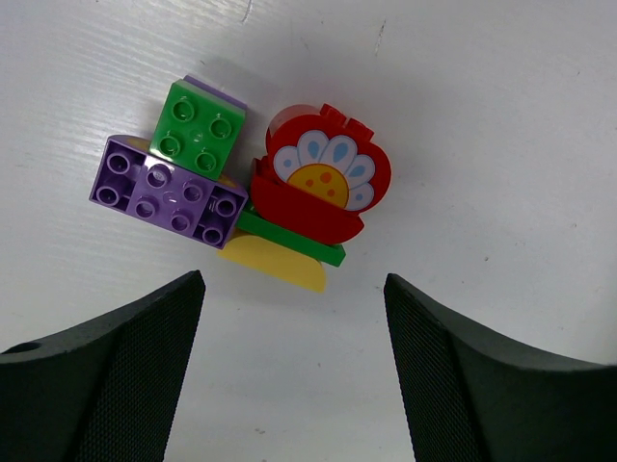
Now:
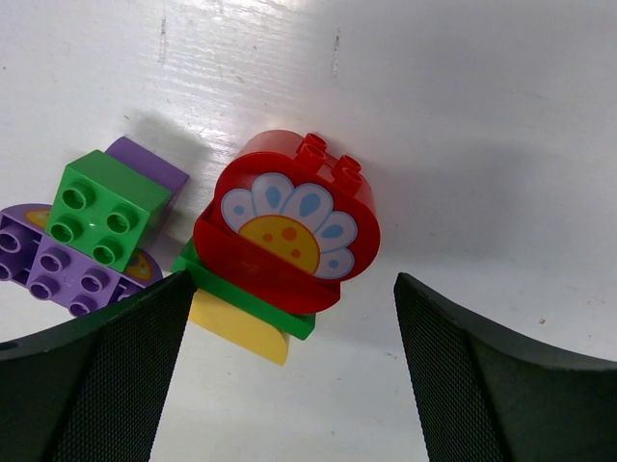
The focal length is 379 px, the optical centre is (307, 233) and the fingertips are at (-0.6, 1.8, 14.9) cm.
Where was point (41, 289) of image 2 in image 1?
[145, 208]
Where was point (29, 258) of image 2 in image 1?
[129, 185]
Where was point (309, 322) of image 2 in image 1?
[342, 250]
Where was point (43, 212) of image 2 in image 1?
[138, 139]
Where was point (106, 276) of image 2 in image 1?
[204, 185]
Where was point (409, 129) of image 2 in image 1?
[418, 99]
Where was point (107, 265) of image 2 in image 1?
[205, 175]
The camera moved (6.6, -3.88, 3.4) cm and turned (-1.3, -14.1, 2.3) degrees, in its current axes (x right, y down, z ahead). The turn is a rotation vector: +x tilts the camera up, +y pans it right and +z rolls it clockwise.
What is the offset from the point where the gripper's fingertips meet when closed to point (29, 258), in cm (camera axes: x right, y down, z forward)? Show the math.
Same point in image 1: (129, 185)
Lens distortion: small
Without the rotation = (129, 185) rotated by (1.3, 14.1, -2.3) degrees = (231, 185)
Shift in x = 231 - 29 = 202 px
Pixels from centre = 231 - 307 = -76 px
Depth = (focal length × move right - pixels from centre × move ahead) / shift = (379 × 6.6 - (-76) × 3.4) / 202 = (2501.4 - (-258.4)) / 202 = 2759.8 / 202 = 13.7 cm
Right of the camera ≈ -10.2 cm
Down from the camera ≈ 0.9 cm
Offset = (right, down, depth) - fingertips = (-10.2, 0.9, 13.7) - (-0.6, 1.8, 14.9) = (-9.6, -0.9, -1.2) cm
Between the fingers? no
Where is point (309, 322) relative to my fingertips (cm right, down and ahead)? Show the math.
Same point in image 1: (342, 250)
Lens distortion: small
Without the rotation = (342, 250) rotated by (1.3, 14.1, -2.3) degrees = (441, 239)
Shift in x = 441 - 309 = 132 px
Pixels from centre = 441 - 307 = 134 px
Depth = (focal length × move right - pixels from centre × move ahead) / shift = (379 × 6.6 - 134 × 3.4) / 132 = (2501.4 - 455.6) / 132 = 2045.8 / 132 = 15.5 cm
Right of the camera = (x - centre x) × depth / focal length = (309 - 307) × 15.5 / 379 = 0.1 cm
Down from the camera = (y - centre y) × depth / focal length = (322 - 233) × 15.5 / 379 = 3.6 cm
Offset = (right, down, depth) - fingertips = (0.1, 3.6, 15.5) - (-0.6, 1.8, 14.9) = (0.7, 1.8, 0.6) cm
Between the fingers? maybe
